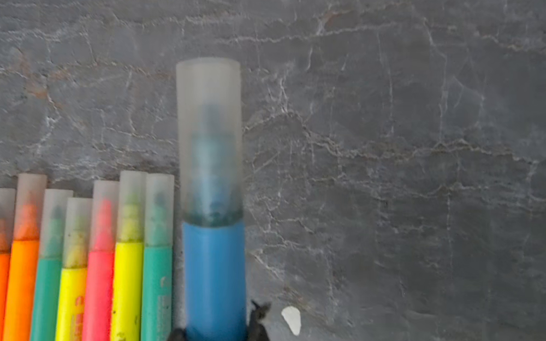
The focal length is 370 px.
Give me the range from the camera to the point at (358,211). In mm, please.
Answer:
about 191 mm
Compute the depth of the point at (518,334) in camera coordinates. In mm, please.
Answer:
about 181 mm
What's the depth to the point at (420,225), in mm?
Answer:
about 188 mm
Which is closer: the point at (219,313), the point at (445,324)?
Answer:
the point at (219,313)
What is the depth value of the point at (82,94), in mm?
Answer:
about 209 mm
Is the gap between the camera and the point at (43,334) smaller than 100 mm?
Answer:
no
